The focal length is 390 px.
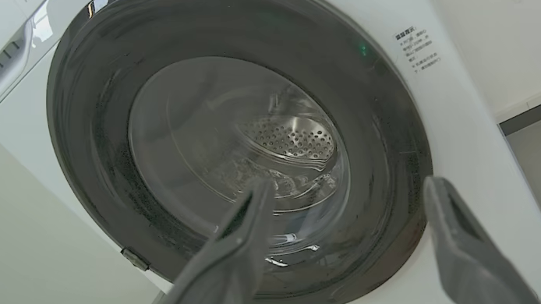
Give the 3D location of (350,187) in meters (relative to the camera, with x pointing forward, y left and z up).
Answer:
(0.486, -0.101, -0.046)

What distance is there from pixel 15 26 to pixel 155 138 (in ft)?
0.67

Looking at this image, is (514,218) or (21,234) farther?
(21,234)

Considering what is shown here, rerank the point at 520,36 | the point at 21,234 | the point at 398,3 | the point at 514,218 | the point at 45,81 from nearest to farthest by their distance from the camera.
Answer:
1. the point at 398,3
2. the point at 514,218
3. the point at 45,81
4. the point at 520,36
5. the point at 21,234

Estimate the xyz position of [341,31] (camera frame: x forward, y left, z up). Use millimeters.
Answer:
(357, -65, 112)

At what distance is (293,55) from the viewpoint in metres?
0.40

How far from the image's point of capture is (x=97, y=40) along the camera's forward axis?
44.9 centimetres

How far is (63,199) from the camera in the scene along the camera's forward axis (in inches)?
25.64

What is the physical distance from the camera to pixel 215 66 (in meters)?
0.49

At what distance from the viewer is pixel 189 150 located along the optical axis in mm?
591

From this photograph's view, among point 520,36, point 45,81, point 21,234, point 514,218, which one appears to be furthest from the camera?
point 21,234

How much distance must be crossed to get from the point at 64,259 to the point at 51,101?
103.3 cm

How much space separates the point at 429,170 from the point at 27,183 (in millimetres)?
1348

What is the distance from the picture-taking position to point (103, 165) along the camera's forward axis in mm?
567

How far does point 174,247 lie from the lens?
0.61m

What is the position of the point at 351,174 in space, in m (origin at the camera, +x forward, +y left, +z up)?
(0.474, -0.100, -0.028)

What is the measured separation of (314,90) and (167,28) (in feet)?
0.54

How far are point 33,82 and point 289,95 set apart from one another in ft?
1.09

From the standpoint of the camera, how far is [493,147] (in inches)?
16.01

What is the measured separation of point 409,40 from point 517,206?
0.25 metres

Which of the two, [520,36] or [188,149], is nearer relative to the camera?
[188,149]

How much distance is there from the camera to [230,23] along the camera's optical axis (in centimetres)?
39.9
